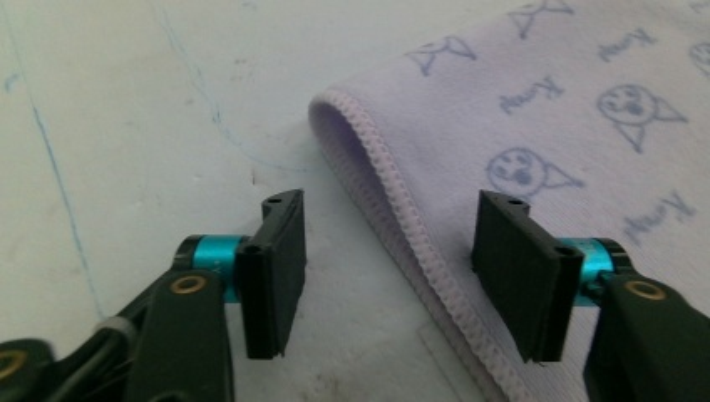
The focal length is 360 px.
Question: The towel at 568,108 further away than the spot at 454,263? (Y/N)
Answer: Y

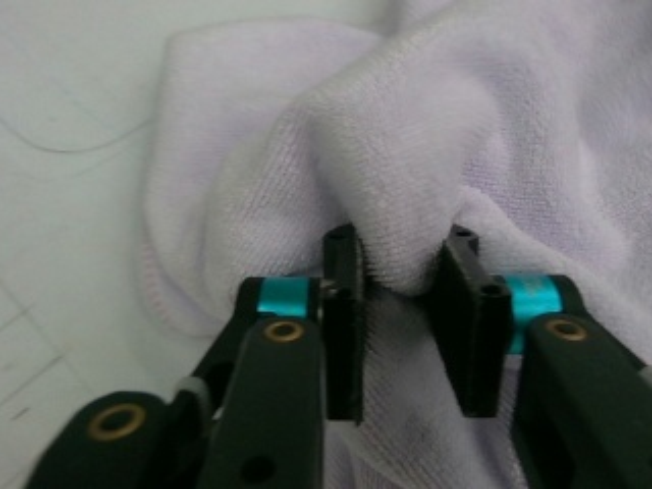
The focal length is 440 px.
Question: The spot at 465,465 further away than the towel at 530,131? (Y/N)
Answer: N

